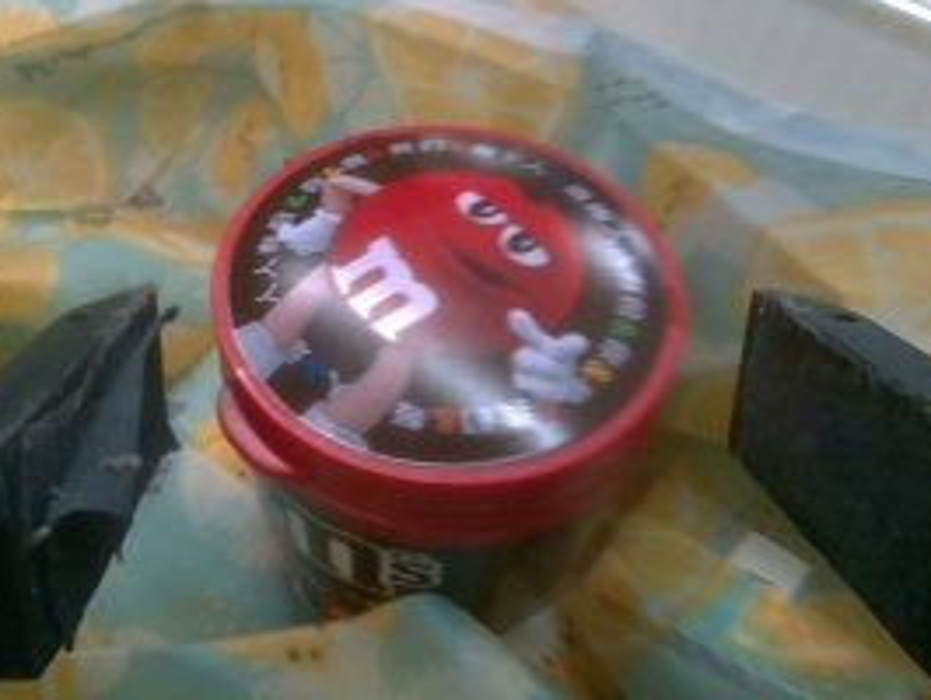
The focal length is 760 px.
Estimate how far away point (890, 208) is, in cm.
10.8
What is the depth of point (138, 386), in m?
0.091
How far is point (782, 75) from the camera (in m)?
0.164
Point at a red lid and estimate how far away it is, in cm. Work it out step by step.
Location: (449, 306)
Edge pixels: (218, 332), (680, 332)
Apparent size = 680 - 218 = 462 px
Actual size ~ 5.8 cm
Depth = focal length * actual size / apparent size = 760 * 5.8 / 462 = 9.5 cm
